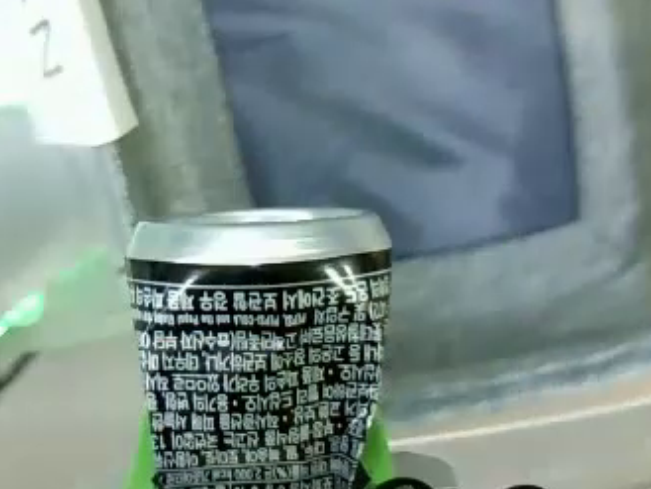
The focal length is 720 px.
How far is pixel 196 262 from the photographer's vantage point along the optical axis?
0.357 ft

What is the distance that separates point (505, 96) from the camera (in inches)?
12.88

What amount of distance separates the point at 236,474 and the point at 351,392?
2.3 centimetres

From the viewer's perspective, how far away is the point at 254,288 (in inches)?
4.29

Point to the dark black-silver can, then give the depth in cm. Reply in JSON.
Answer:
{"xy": [260, 424], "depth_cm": 11.2}

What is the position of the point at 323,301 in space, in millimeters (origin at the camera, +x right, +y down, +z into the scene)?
(0, 9, 110)

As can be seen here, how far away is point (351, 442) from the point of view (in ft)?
0.374

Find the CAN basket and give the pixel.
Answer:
(551,297)

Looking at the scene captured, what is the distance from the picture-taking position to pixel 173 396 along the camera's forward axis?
11.1 cm

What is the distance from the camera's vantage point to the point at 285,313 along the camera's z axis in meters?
0.110

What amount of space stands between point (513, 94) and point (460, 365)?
5.34 inches

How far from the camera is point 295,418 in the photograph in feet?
0.368

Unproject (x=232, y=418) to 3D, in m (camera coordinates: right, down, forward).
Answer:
(-0.014, 0.028, 0.111)

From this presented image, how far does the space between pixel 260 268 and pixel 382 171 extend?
0.794ft

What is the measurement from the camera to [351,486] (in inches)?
4.51
